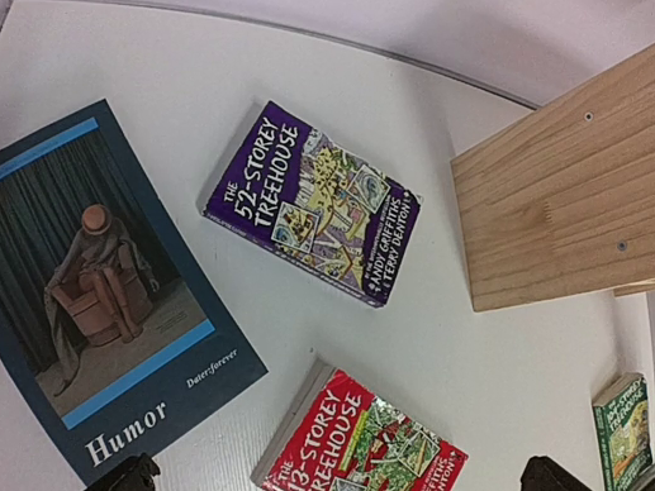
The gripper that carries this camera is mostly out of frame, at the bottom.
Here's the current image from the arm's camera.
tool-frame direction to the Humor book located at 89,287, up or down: down
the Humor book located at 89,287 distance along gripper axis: 19.0 cm
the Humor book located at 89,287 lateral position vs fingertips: left 19.2 cm
